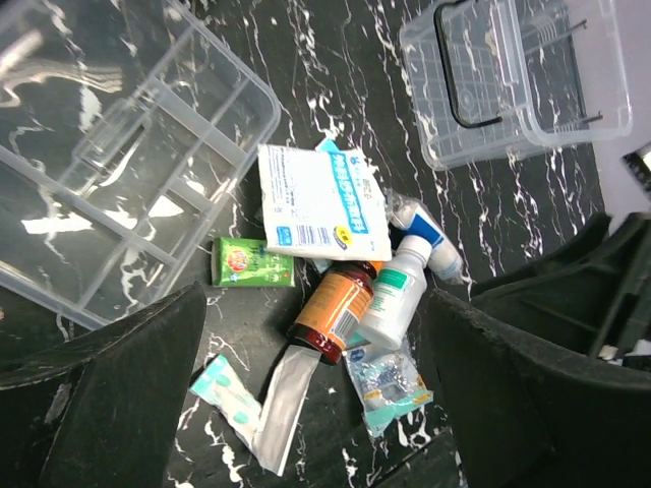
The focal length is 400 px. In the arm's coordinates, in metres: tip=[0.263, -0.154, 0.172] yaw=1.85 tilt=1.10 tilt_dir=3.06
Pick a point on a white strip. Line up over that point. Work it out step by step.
White strip: pixel (285, 408)
Going straight down, the gripper lands at: (188, 294)
Gap right in the picture ≈ 0.065 m
Gap up in the picture ≈ -0.081 m
Picture right, in the arm's axes = (cos(yaw), sin(yaw)) = (cos(1.85), sin(1.85)) = (-0.276, 0.961)
Picture up, in the arm's axes = (-sin(yaw), cos(yaw)) = (-0.961, -0.276)
Move = gap right * picture right + gap up * picture up = 0.065 * (-0.276, 0.961) + (-0.081) * (-0.961, -0.276) = (0.060, 0.085) m
New position = tip + move = (0.263, -0.154) + (0.060, 0.085) = (0.323, -0.069) m
Length of the move = sqrt(0.060^2 + 0.085^2) = 0.104 m
Lined up before moving (within 0.02 m)? 0.104 >= 0.02, so no
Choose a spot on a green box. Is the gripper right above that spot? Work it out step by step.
Green box: pixel (251, 260)
Going straight down, the gripper lands at: (188, 294)
Gap right in the picture ≈ 0.037 m
Gap up in the picture ≈ 0.025 m
Picture right, in the arm's axes = (cos(yaw), sin(yaw)) = (cos(1.85), sin(1.85)) = (-0.276, 0.961)
Picture up, in the arm's axes = (-sin(yaw), cos(yaw)) = (-0.961, -0.276)
Move = gap right * picture right + gap up * picture up = 0.037 * (-0.276, 0.961) + 0.025 * (-0.961, -0.276) = (-0.034, 0.029) m
New position = tip + move = (0.263, -0.154) + (-0.034, 0.029) = (0.229, -0.125) m
Length of the move = sqrt((-0.034)^2 + 0.029^2) = 0.045 m
Lined up (within 0.02 m)? 0.045 >= 0.02, so no
